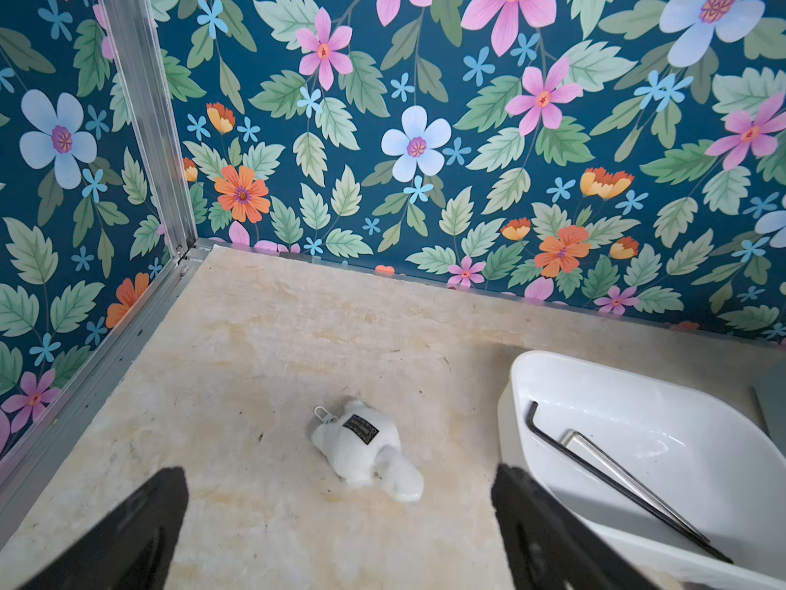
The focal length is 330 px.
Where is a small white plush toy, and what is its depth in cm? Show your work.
Pixel: (356, 439)
Edges: (339, 475), (397, 430)
Apparent size = √((397 − 339)² + (475 − 430)²) = 73 px
True size ≈ 6.2 cm
Depth = focal length × true size ÷ apparent size = 330 × 6.2 ÷ 73 = 28.0 cm
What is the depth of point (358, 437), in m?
0.290
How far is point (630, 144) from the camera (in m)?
0.399
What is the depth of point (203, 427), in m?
0.327
